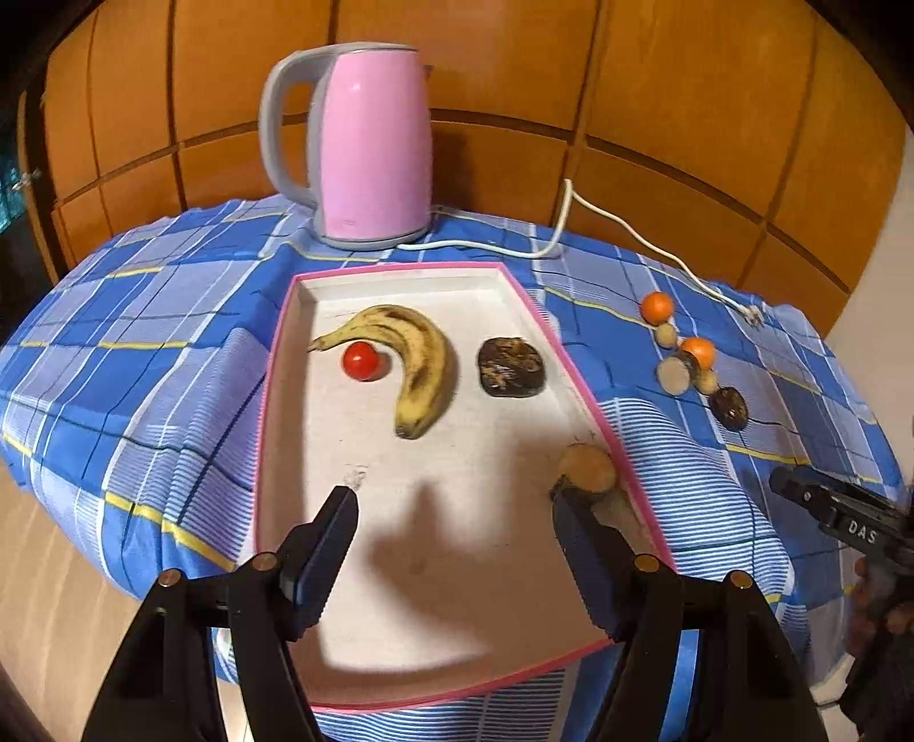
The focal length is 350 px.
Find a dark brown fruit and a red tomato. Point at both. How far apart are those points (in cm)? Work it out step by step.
Dark brown fruit: pixel (512, 369), depth ≈ 22.0 cm
Red tomato: pixel (360, 359), depth ≈ 21.7 cm
Offset across the image ≈ 9.7 cm
Depth offset = 22.0 − 21.7 = 0.3 cm
Distance = √(offset across the image² + depth offset²) = √(9.7² + 0.3²) = 9.7 cm
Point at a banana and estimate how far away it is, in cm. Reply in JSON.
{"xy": [392, 326], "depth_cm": 23.8}
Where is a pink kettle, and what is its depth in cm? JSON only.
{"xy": [369, 124], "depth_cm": 26.0}
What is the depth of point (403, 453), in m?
0.197
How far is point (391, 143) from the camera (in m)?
0.282
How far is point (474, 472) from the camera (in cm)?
19.3
